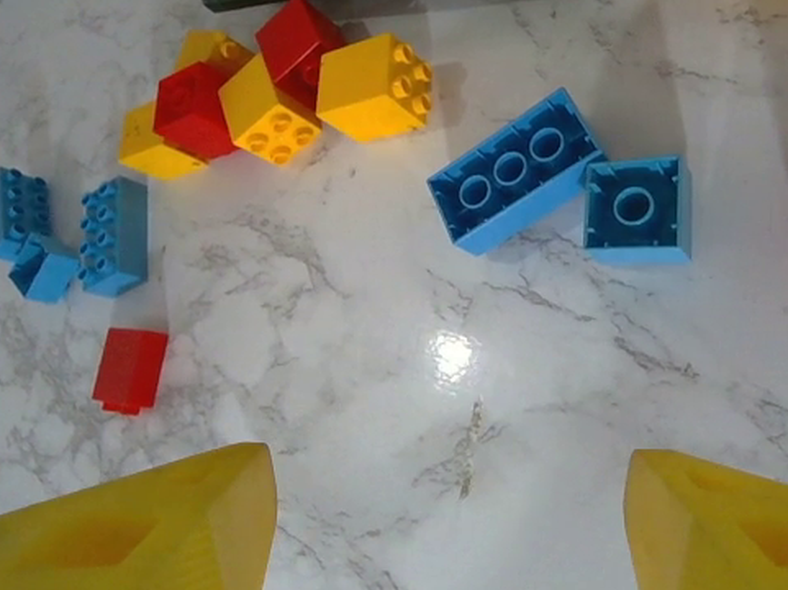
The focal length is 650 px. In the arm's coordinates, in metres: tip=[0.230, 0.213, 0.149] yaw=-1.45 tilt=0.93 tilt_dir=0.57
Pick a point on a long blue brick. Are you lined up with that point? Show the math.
Long blue brick: pixel (113, 251)
Spot straight below the gripper: (668, 482)
Offset right in the image ≈ -0.281 m
Offset up in the image ≈ 0.118 m
Image right, in the arm's axes = (cos(yaw), sin(yaw)) = (cos(-1.45), sin(-1.45)) = (0.121, -0.993)
Image up, in the arm's axes = (-sin(yaw), cos(yaw)) = (0.993, 0.121)
Move = offset right × image right + offset up × image up = -0.281 × (0.121, -0.993) + 0.118 × (0.993, 0.121) = (0.083, 0.293) m
New position = tip + move = (0.230, 0.213) + (0.083, 0.293) = (0.313, 0.506) m
Distance to move = √(0.083² + 0.293²) = 0.305 m
Lined up (within 0.02 m)? 0.305 ≥ 0.02, so no
